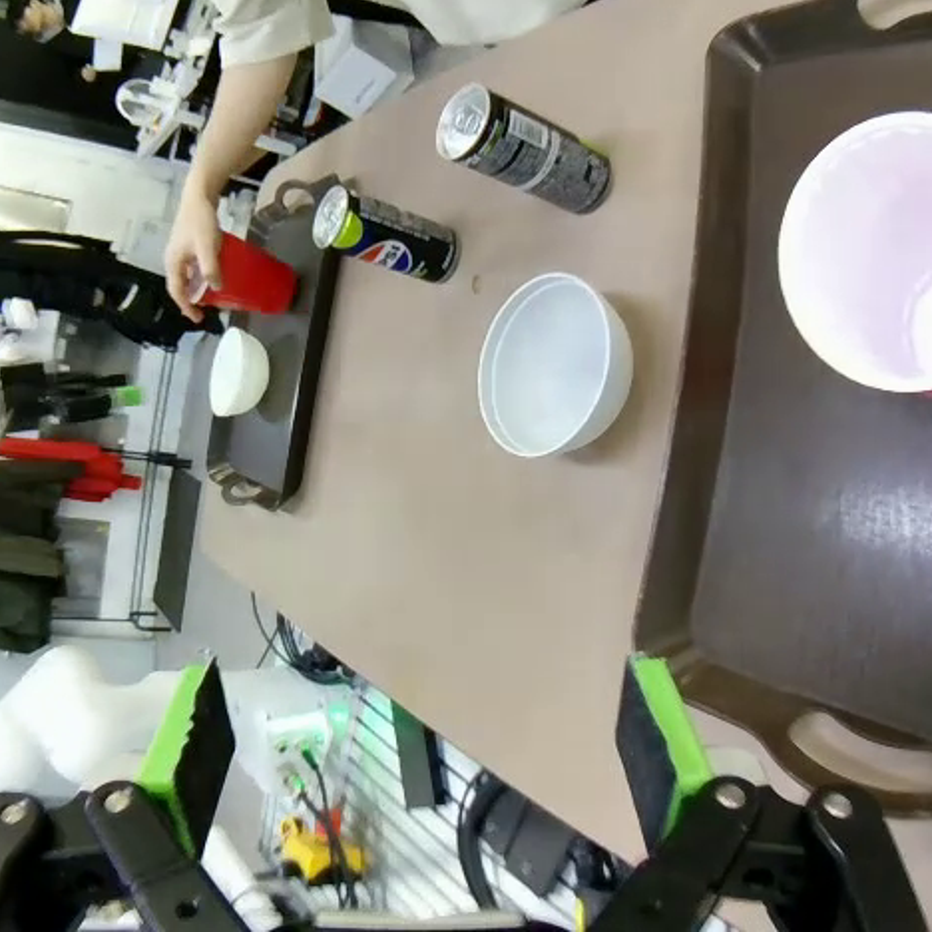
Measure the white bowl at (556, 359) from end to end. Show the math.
True span ≈ 11.3 cm
Edges: (555, 273), (555, 453)
Span in pixels = 453 − 273 = 180 px
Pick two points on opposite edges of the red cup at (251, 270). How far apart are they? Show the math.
True span ≈ 7.4 cm
Edges: (234, 309), (261, 249)
Span in pixels = √((261 − 234)² + (309 − 249)²) = 66 px
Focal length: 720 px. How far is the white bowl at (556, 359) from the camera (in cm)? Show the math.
Depth = focal length × true span / span in pixels = 720 × 11.3 / 180 = 45.2 cm
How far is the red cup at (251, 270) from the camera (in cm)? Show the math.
Depth = focal length × true span / span in pixels = 720 × 7.4 / 66 = 80.7 cm
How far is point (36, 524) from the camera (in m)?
3.102
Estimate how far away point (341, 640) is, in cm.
67.8
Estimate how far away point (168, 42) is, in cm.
254.3
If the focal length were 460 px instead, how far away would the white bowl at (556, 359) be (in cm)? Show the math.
Depth = focal length × true span / span in pixels = 460 × 11.3 / 180 = 28.9 cm
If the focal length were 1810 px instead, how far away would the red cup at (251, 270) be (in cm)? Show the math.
Depth = focal length × true span / span in pixels = 1810 × 7.4 / 66 = 202.9 cm
